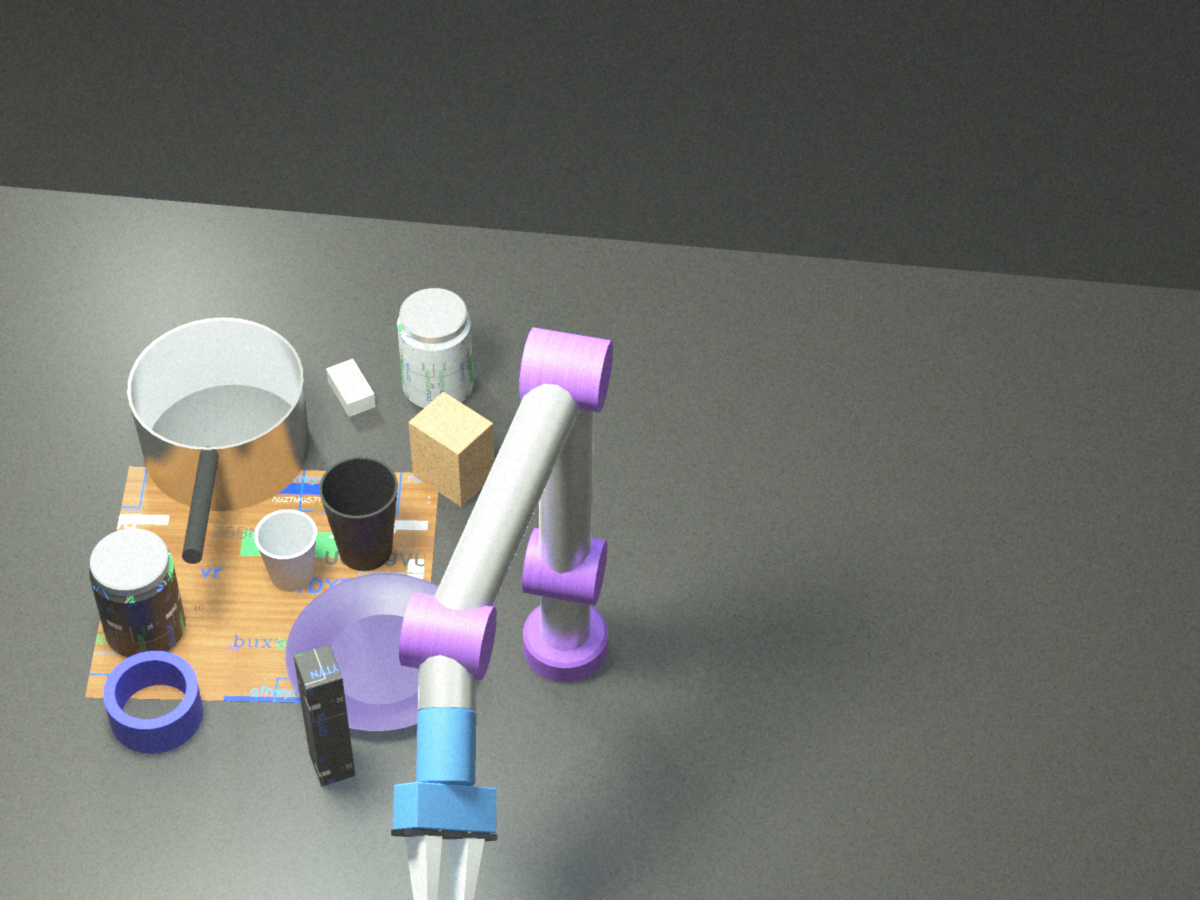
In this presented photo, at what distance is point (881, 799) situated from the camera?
2.505 meters

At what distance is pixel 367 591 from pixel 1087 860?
832mm

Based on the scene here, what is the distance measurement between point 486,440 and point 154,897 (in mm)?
639

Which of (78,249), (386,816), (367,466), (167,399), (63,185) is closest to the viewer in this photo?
(386,816)

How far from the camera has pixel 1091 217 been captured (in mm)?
4131

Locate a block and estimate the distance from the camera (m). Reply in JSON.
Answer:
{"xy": [350, 387], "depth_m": 2.836}

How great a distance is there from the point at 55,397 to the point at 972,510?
109.8cm

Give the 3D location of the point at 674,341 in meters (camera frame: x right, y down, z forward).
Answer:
(0.092, -0.133, 2.920)

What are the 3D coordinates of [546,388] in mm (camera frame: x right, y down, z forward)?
(-51, -58, 2254)

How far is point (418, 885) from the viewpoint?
2.168 meters

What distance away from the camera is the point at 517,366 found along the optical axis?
289.1 centimetres

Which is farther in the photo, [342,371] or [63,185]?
[63,185]

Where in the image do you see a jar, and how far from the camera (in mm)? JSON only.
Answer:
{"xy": [136, 592], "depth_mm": 2518}

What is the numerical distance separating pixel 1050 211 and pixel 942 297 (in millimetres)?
1242

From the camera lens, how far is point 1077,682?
2602 millimetres

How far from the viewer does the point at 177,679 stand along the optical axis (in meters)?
2.568

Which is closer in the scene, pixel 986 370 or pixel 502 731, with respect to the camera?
pixel 502 731

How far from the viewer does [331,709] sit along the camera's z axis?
240.9 centimetres

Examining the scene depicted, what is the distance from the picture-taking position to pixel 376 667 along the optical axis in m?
2.601
